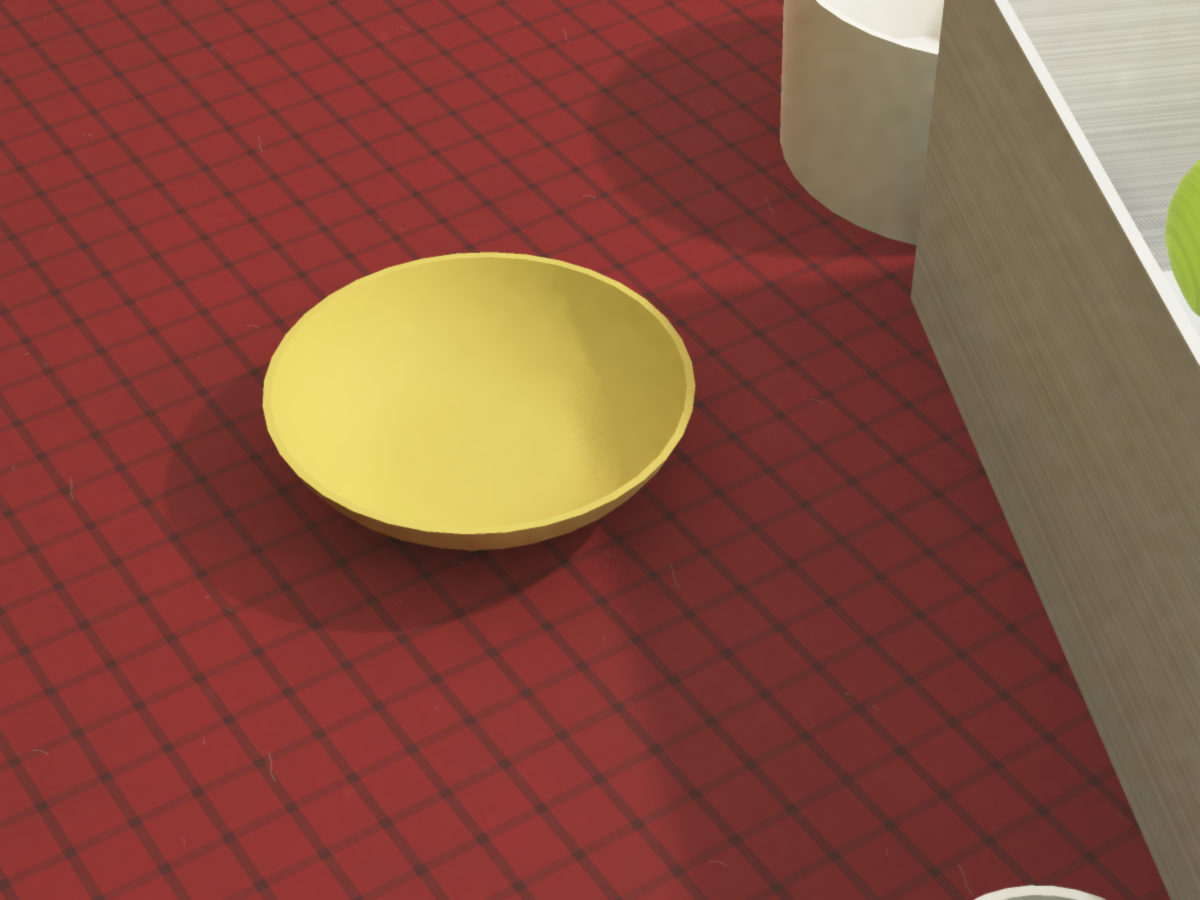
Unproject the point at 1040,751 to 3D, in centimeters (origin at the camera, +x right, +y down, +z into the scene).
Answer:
(14.5, 9.9, 77.0)

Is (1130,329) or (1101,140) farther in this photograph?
(1101,140)

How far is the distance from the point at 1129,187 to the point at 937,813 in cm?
29.8

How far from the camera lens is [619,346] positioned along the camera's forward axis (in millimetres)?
890

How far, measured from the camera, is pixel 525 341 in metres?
0.906

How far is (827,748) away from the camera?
77.1cm

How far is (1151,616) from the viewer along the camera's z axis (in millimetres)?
713

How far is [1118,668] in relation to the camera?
749mm

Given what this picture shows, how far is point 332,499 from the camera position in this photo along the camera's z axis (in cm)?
80.3

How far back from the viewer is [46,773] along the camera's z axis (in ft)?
2.504

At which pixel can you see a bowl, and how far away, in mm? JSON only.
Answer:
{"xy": [479, 399], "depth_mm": 895}

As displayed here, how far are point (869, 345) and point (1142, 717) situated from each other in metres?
0.239

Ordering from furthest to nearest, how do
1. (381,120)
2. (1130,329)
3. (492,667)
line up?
1. (381,120)
2. (492,667)
3. (1130,329)

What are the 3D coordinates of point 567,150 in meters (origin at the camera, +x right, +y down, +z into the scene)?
(-0.014, -0.132, 1.025)

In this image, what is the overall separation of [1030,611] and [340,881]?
260mm

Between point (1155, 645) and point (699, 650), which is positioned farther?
point (699, 650)

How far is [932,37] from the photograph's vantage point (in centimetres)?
108.5

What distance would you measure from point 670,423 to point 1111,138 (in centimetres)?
21.3
